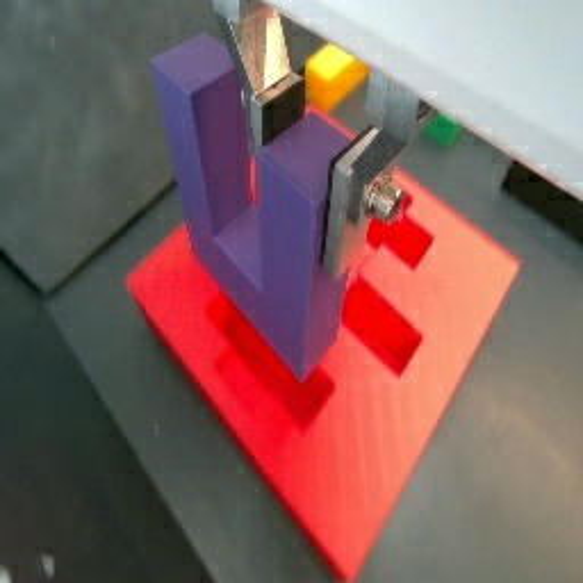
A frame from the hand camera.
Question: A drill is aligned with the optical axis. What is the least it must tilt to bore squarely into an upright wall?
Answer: 57 deg

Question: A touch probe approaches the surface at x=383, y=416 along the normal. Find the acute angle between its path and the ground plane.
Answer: 90 deg

